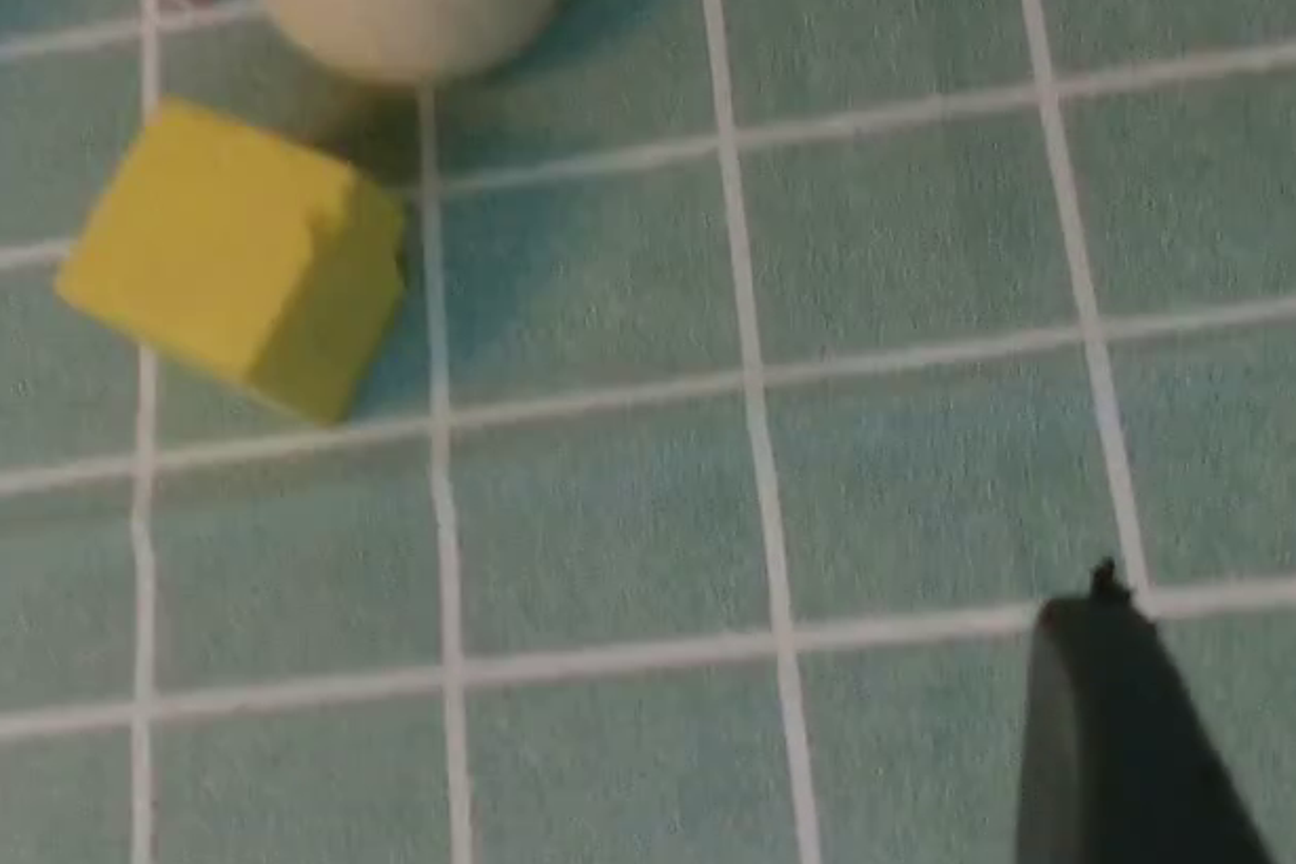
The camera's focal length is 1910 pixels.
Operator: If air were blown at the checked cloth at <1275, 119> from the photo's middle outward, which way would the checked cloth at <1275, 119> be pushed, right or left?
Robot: right
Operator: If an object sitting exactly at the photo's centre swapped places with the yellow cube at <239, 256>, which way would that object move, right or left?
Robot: left
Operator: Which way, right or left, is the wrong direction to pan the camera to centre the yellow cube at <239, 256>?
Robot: right
